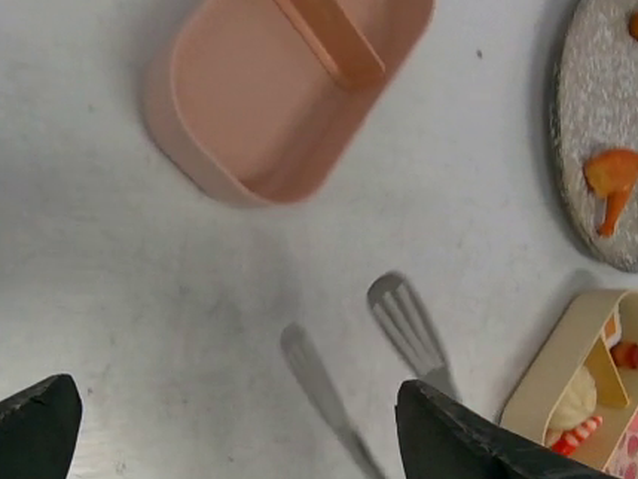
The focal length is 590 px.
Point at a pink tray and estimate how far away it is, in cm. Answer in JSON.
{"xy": [271, 76], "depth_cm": 32.6}
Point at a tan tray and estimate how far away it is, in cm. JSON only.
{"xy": [571, 347], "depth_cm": 46.6}
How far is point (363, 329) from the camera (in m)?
0.385
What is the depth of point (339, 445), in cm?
38.5
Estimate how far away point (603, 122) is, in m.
0.497
